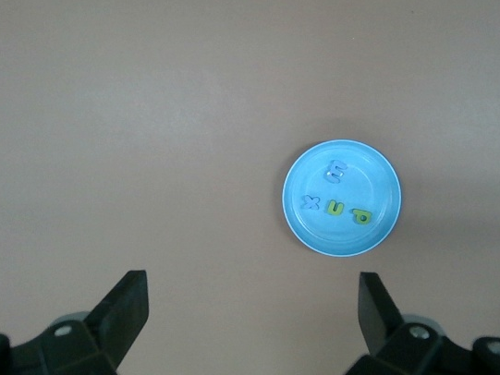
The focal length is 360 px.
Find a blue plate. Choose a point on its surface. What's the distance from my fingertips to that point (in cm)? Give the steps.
Where the fingertips would meet: pixel (253, 292), depth: about 16.4 cm
Blue plate: pixel (341, 189), depth: about 62.7 cm
Forward = object depth - fingertip depth = 62.7 - 16.4 = 46.3 cm
Right of the fingertips: about 12.5 cm
Down from the fingertips: about -0.5 cm
Straight-line distance = sqrt(forward^2 + right^2 + down^2) = sqrt(46.3^2 + 12.5^2 + (-0.5)^2) = 48.0 cm
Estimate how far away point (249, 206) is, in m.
0.64
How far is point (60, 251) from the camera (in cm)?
65.1
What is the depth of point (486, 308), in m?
0.63
